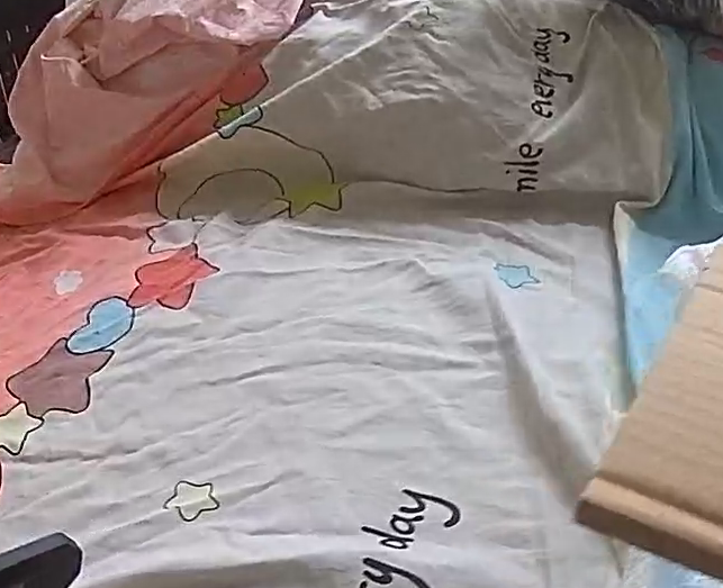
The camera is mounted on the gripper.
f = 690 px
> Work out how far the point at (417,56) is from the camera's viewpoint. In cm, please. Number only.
57.8
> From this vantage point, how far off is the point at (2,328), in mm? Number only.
559
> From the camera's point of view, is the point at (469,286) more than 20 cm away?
Yes
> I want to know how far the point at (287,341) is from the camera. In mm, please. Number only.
467
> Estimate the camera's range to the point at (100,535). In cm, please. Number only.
36.1
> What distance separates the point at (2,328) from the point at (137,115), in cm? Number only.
23.9
